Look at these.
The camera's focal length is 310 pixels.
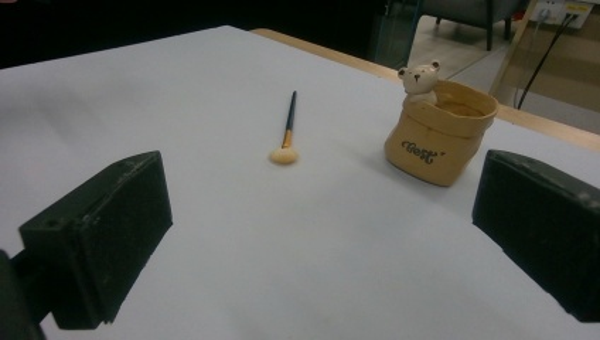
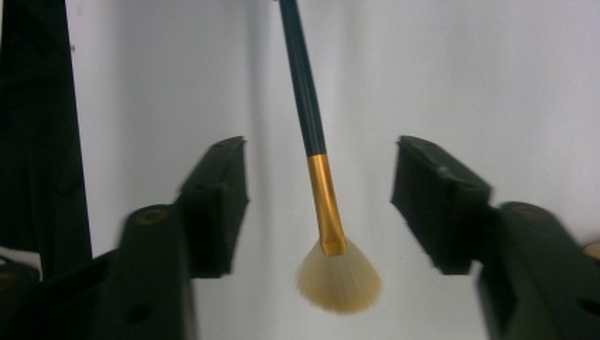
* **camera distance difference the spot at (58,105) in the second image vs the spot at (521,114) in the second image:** 4 centimetres.
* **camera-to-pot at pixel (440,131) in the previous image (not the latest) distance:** 26 centimetres.
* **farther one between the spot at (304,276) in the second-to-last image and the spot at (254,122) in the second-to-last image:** The spot at (254,122) in the second-to-last image.
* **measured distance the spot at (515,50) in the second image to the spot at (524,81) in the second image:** 2 centimetres.
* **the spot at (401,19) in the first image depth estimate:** 186 centimetres.
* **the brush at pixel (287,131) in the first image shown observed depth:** 35 centimetres.
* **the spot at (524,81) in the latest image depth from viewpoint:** 19 centimetres.
